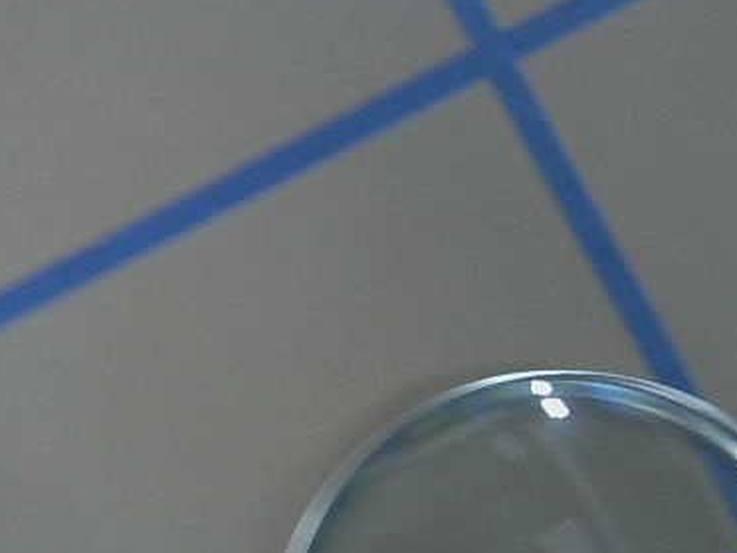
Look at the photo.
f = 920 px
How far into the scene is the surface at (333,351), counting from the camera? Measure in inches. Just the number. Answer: 11.1
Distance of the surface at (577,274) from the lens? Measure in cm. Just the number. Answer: 29.4
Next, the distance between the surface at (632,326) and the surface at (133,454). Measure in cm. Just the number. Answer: 16.0
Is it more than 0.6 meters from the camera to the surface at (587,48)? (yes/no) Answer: no
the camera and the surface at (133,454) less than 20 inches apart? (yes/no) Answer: yes
